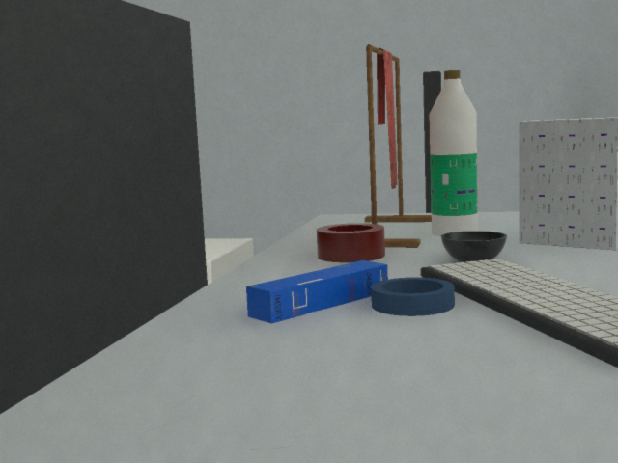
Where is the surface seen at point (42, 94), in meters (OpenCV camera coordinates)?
(-0.438, -0.226, 1.201)

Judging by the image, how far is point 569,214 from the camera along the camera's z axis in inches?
48.06

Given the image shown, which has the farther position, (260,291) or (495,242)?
(495,242)

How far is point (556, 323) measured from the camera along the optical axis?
742 mm

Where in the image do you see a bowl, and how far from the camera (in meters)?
(473, 248), 1.096 meters

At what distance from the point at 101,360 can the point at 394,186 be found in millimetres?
809

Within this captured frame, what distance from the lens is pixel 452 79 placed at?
1.367 m

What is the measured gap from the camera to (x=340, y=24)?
4196 millimetres

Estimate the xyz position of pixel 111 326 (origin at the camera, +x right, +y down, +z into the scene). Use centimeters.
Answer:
(-38.3, 18.4, 141.6)

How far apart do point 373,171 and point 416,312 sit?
1.620 feet

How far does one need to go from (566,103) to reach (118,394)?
326.8 cm

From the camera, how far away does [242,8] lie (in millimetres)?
4615

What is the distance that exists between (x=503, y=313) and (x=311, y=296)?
0.734ft

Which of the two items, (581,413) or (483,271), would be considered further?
(483,271)

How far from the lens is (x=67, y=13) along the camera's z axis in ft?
4.179

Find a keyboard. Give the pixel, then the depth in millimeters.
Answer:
(539, 303), 815 millimeters

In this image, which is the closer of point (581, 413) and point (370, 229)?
point (581, 413)

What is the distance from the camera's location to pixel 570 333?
71.1 centimetres

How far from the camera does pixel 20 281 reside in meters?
1.139
